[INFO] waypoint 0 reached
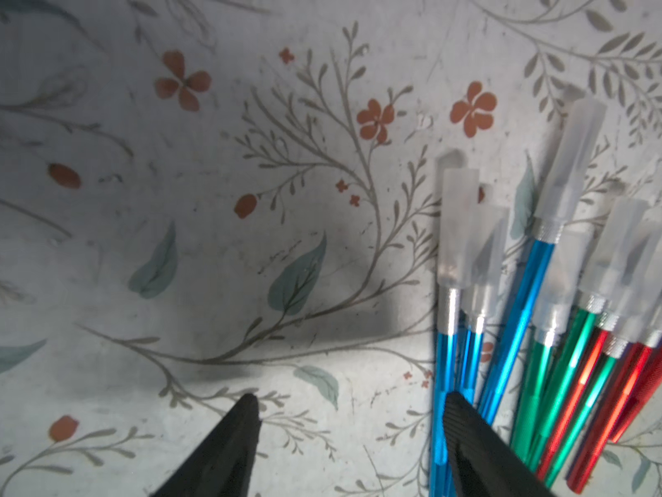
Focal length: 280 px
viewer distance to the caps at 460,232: 0.101 m
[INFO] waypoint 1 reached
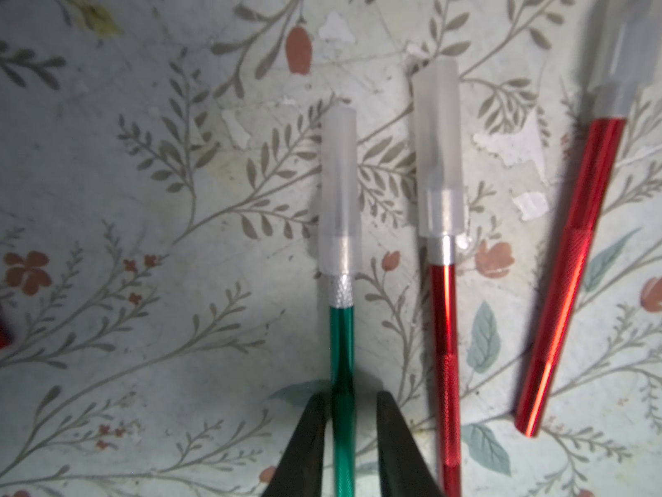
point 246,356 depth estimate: 0.095 m
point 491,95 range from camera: 0.075 m
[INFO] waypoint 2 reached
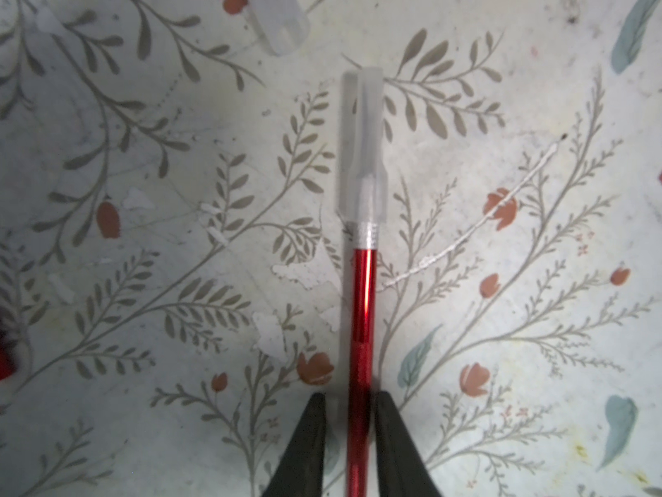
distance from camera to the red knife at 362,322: 0.087 m
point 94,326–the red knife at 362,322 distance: 0.088 m
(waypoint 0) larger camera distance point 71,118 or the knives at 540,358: the knives at 540,358
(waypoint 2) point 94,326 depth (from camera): 0.096 m
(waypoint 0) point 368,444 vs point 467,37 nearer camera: point 467,37
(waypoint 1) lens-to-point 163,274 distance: 0.089 m
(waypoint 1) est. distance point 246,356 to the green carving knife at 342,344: 0.033 m
